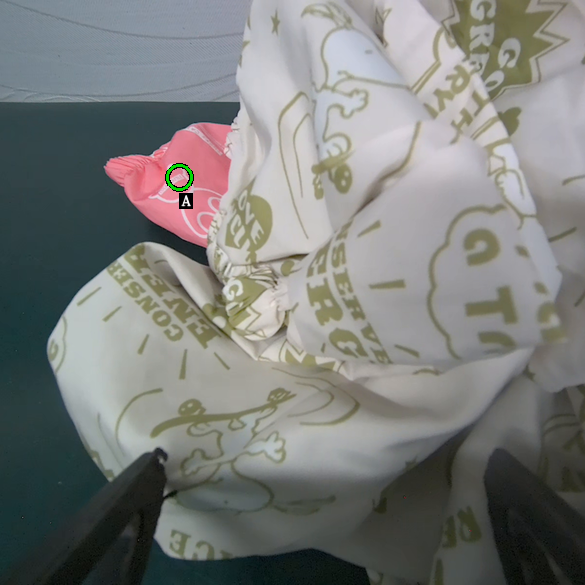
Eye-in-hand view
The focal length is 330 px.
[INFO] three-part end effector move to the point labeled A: Left 0.09 m; up 0.05 m; forward 0.19 m
